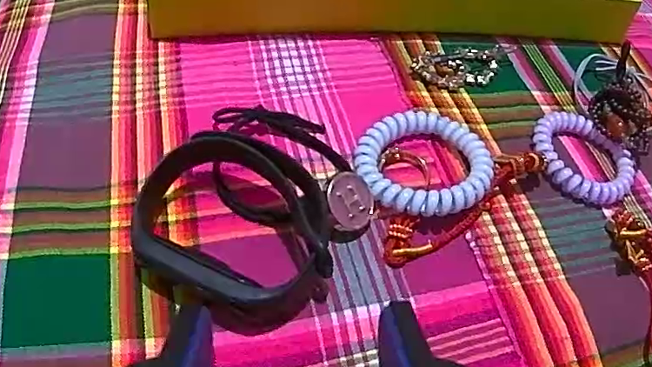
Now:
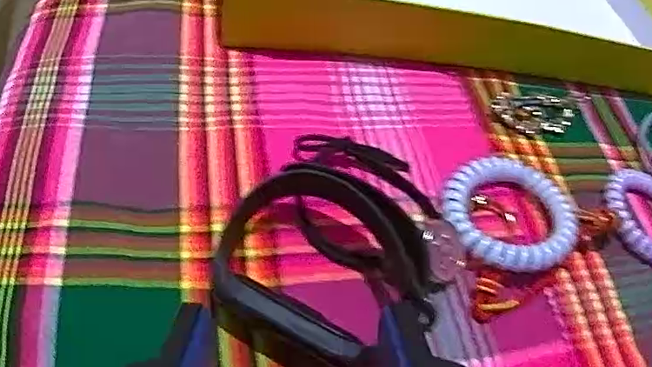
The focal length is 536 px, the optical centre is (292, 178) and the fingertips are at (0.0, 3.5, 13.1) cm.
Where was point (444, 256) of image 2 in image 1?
[352, 206]
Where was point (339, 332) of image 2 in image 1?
[243, 280]
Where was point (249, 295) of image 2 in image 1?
[166, 254]
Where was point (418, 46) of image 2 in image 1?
[339, 17]
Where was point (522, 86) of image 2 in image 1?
[446, 44]
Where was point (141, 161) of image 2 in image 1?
[78, 148]
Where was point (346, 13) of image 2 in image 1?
out of view
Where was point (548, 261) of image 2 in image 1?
[460, 204]
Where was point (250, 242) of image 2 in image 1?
[171, 209]
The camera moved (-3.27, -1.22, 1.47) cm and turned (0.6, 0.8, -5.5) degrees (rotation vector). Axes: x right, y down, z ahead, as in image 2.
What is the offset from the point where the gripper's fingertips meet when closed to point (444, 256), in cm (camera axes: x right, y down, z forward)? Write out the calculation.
In image 1: (352, 206)
Lens distortion: small
Without the rotation = (352, 206) rotated by (-0.6, -0.8, 5.5) degrees = (341, 217)
Disparity in x = 341 − 444 = -103 px
Pixels from centre = 341 − 292 = 49 px
Depth = (focal length × move right − pixels from centre × move ahead) ÷ disparity = (536 × (-3.27) − 49 × 1.47) ÷ (-103) = (-1752.72 − 72.03) ÷ (-103) = -1824.75 ÷ (-103) = 17.7 cm
Right of the camera ≈ 5.2 cm
Down from the camera ≈ 2.7 cm
From the fingertips = (right, down, depth) − fingertips = (5.2, 2.7, 17.7) − (0.0, 3.5, 13.1) = (5.2, -0.8, 4.6) cm
Would the fingertips close on that exact spot? no
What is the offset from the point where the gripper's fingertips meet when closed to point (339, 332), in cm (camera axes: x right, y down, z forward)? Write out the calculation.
In image 1: (243, 280)
Lens distortion: small
Without the rotation = (243, 280) rotated by (-0.6, -0.8, 5.5) degrees = (225, 280)
Disparity in x = 225 − 339 = -114 px
Pixels from centre = 225 − 292 = -67 px
Depth = (focal length × move right − pixels from centre × move ahead) ÷ disparity = (536 × (-3.27) − (-67) × 1.47) ÷ (-114) = (-1752.72 − (-98.49)) ÷ (-114) = -1654.23 ÷ (-114) = 14.5 cm
Right of the camera = (x − centre x) × depth ÷ focal length = (339 − 292) × 14.5 ÷ 536 = 1.3 cm
Down from the camera = (y − centre y) × depth ÷ focal length = (332 − 178) × 14.5 ÷ 536 = 4.2 cm
From the fingertips = (right, down, depth) − fingertips = (1.3, 4.2, 14.5) − (0.0, 3.5, 13.1) = (1.3, 0.7, 1.4) cm
Would the fingertips close on that exact spot? maybe
